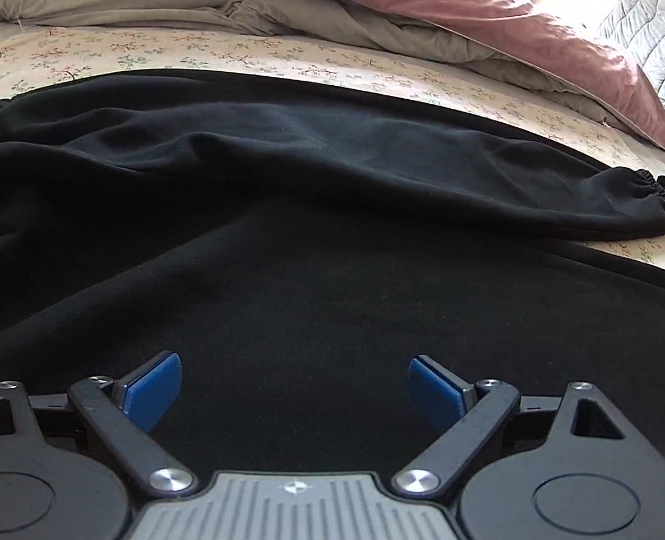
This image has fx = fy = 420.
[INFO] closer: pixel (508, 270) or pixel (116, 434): pixel (116, 434)
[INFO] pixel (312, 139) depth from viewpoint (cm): 33
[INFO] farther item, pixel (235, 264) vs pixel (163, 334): pixel (235, 264)
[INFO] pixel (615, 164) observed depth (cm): 57
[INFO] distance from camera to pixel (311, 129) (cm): 36
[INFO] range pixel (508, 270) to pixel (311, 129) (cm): 21
